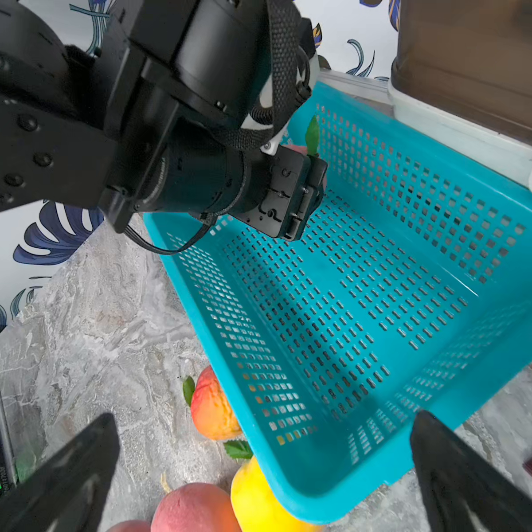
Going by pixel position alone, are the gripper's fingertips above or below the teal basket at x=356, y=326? The gripper's fingertips appear below the teal basket at x=356, y=326 in the camera image.
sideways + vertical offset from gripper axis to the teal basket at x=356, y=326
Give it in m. It's 0.094 m to the right and 0.115 m down.
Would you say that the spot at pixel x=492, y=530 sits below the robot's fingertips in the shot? Yes.
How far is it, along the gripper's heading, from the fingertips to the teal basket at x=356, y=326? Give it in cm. Around 19.7 cm forward.
